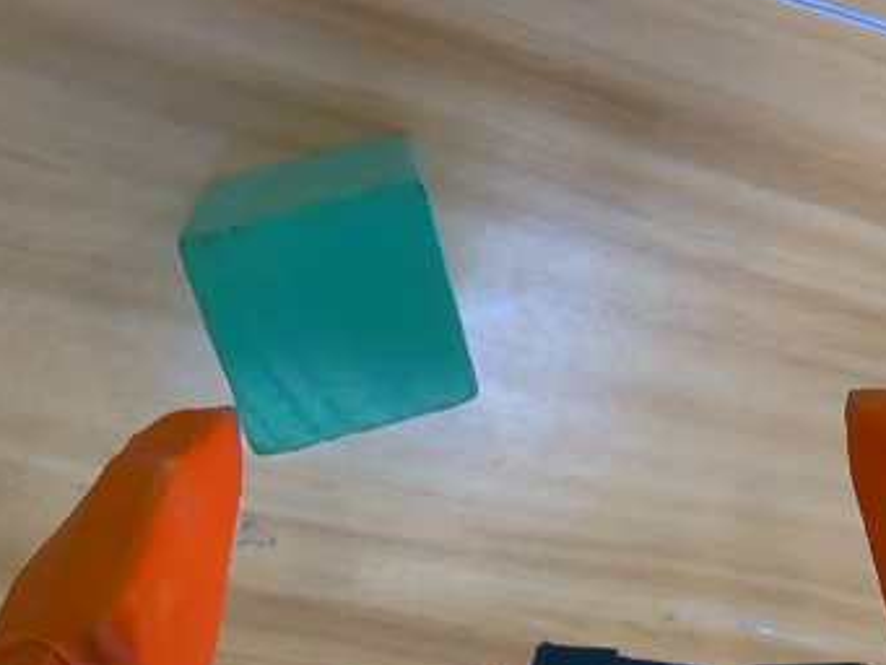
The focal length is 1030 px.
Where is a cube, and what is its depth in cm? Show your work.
Position in the image: (326, 294)
Endpoints: (205, 329), (446, 264)
Size in the image = √((446 - 205)² + (329 - 264)²) = 250 px
Real size ≈ 4.0 cm
Distance from the camera = focal length · real size / size in the image = 1030 · 4.0 / 250 = 16.5 cm
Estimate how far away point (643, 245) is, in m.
0.211
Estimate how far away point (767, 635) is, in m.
0.256
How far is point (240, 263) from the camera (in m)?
0.162
